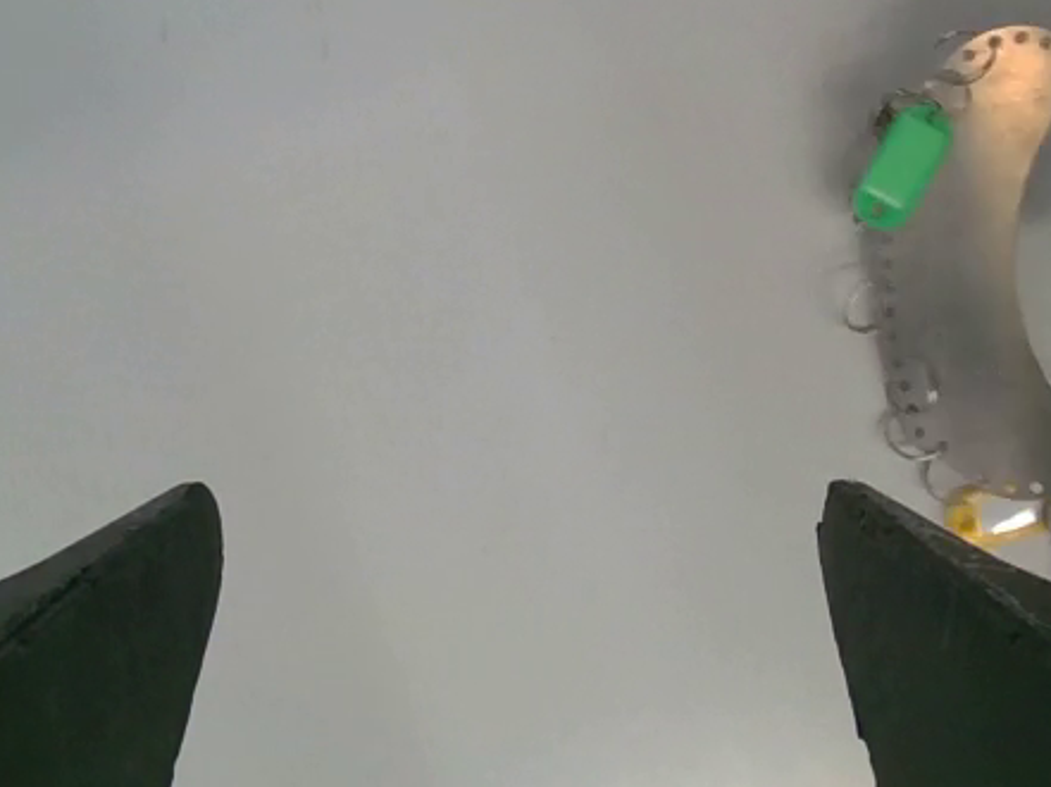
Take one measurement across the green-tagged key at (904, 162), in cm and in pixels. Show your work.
Real size ~ 5.4 cm
Edge pixels: (872, 228), (934, 104)
Size in the image = sqrt((934 - 872)**2 + (228 - 104)**2) = 139 px
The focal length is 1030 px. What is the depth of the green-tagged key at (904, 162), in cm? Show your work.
Depth = focal length * real size / size in the image = 1030 * 5.4 / 139 = 40.0 cm
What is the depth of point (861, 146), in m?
0.41
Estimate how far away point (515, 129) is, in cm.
40.1
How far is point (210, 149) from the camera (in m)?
0.39
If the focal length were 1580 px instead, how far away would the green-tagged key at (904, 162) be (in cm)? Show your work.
Depth = focal length * real size / size in the image = 1580 * 5.4 / 139 = 61.4 cm
